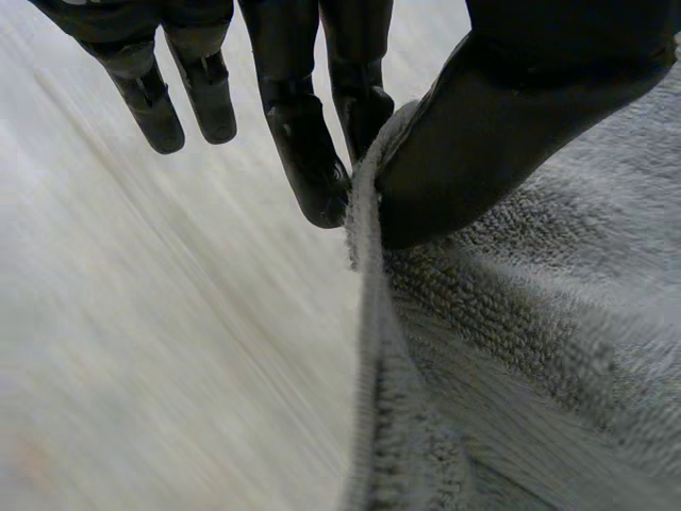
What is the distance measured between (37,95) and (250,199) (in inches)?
12.84

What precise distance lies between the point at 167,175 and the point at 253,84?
24.7cm

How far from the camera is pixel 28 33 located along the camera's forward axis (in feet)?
2.020

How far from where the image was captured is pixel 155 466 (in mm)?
464

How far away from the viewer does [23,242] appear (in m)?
0.504

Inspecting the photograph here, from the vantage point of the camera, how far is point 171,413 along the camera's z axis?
1.610 ft

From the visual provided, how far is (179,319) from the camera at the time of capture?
0.536 m

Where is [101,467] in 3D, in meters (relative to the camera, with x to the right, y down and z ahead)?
(-0.258, 0.225, 0.445)

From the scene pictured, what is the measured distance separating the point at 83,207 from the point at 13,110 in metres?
0.172

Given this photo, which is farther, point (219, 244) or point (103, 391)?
point (219, 244)

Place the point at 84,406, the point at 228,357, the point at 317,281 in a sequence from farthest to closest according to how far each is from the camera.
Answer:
the point at 317,281, the point at 228,357, the point at 84,406

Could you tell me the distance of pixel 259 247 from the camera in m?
0.619

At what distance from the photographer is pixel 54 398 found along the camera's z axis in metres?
0.454

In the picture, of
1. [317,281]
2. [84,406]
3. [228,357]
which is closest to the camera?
[84,406]

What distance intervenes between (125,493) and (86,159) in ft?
1.407

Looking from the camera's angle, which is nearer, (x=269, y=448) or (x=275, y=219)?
(x=269, y=448)

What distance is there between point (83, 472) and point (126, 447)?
4.3 centimetres

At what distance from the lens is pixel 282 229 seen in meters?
0.646

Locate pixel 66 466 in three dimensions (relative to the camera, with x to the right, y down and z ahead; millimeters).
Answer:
(-289, 219, 435)

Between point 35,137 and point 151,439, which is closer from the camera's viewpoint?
point 151,439

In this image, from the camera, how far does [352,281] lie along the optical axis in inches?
25.88

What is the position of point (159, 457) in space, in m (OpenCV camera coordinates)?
(-0.206, 0.224, 0.469)

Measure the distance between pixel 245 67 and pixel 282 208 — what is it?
0.289 meters
